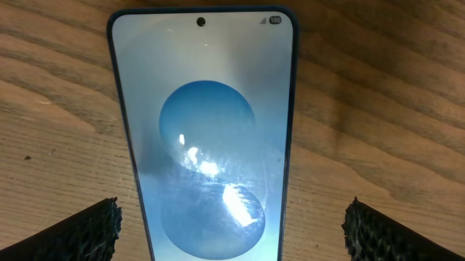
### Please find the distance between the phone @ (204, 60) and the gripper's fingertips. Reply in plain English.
The Euclidean distance from the gripper fingertips to the phone @ (204, 60) is 6 cm.

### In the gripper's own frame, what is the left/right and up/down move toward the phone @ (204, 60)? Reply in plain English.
The sideways and vertical offset from the gripper's axis to the phone @ (204, 60) is 1 cm to the left and 6 cm up.

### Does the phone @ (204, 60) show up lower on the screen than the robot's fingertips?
No.

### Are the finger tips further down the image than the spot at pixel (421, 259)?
No.

